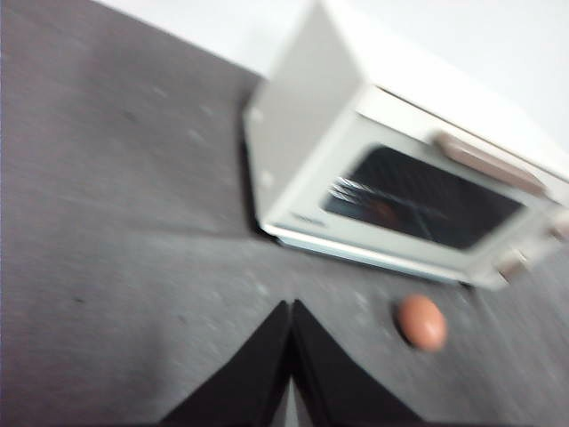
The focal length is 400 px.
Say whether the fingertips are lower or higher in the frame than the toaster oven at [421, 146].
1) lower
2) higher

1

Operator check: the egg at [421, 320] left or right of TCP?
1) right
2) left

1

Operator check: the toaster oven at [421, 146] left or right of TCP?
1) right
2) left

1

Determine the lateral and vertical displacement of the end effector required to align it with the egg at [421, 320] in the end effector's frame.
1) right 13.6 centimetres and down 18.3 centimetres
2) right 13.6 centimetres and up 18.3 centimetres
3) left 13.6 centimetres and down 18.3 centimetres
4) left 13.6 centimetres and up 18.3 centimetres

1

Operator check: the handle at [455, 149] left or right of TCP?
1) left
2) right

2

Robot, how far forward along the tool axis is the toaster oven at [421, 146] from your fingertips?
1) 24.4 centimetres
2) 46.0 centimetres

1

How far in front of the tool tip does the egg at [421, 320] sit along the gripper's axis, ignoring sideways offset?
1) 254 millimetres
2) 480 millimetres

1

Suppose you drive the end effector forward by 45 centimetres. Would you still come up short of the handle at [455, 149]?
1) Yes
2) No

2

